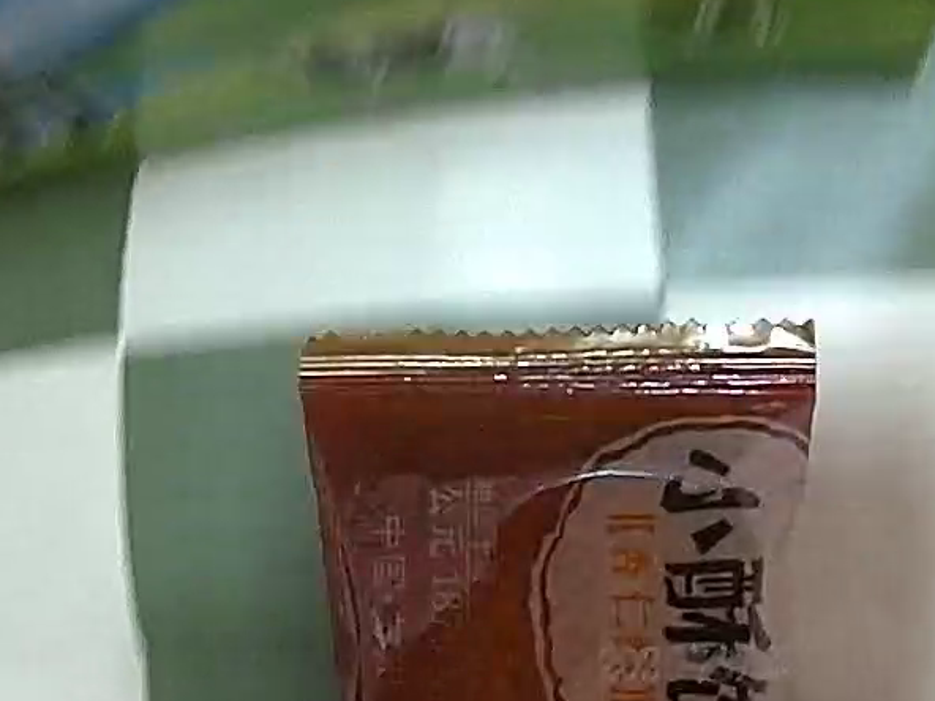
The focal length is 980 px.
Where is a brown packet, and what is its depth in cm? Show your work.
Position in the image: (555, 521)
Endpoints: (340, 673), (782, 673)
Span in pixels = 782 - 340 = 442 px
Physical span ≈ 5.0 cm
Depth = focal length * physical span / span in pixels = 980 * 5.0 / 442 = 11.1 cm
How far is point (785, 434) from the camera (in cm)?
10.5
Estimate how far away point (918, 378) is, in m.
0.131
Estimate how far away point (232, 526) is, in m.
0.151
